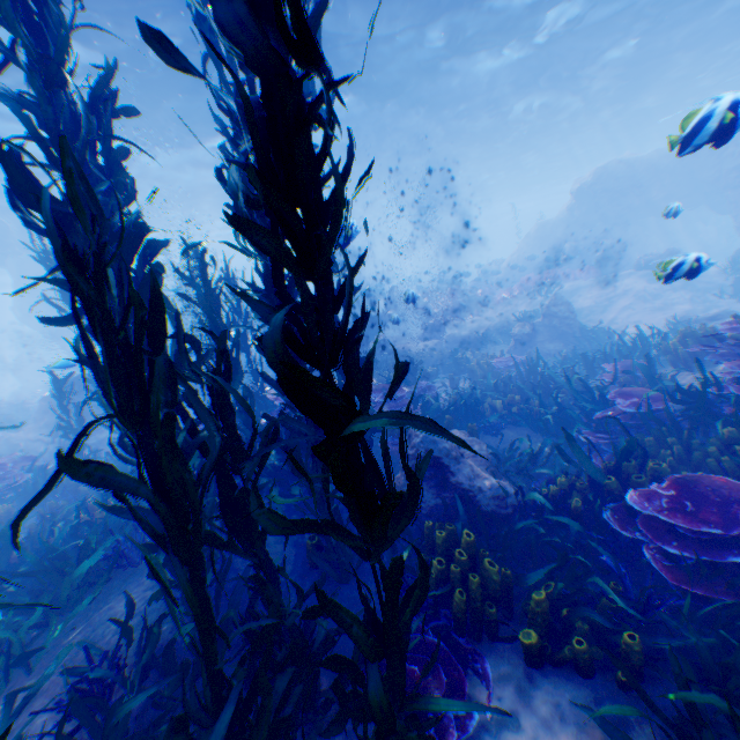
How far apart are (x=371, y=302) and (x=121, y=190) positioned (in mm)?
36208

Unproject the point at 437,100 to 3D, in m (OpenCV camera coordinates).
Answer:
(3.61, -14.42, 19.77)

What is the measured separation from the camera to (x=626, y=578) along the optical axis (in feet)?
12.2

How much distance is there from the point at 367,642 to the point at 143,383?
193 cm

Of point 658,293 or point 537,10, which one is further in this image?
point 658,293

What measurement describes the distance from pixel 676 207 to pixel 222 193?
29.2 meters

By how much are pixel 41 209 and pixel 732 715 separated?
15.3 feet

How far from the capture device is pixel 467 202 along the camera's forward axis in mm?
51094

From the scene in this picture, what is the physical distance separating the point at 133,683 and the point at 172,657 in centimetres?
34

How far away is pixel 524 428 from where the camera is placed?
8336 millimetres

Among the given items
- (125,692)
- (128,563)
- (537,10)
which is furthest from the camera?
(537,10)

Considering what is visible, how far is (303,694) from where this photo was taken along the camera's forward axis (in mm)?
2900

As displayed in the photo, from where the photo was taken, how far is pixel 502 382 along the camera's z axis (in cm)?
984

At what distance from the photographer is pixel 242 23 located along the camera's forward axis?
1.38 metres

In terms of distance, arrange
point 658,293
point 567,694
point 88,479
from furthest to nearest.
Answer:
point 658,293
point 567,694
point 88,479

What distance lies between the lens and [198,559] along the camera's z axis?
94.8 inches

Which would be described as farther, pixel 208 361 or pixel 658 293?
pixel 658 293

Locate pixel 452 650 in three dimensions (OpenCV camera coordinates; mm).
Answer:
(814, 2762, 3645)

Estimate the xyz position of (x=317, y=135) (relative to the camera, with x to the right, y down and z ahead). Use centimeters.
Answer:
(-305, -1360, 2148)

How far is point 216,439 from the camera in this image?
2.23 meters

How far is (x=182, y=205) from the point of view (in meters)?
29.7

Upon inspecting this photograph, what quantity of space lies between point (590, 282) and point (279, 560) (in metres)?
20.6
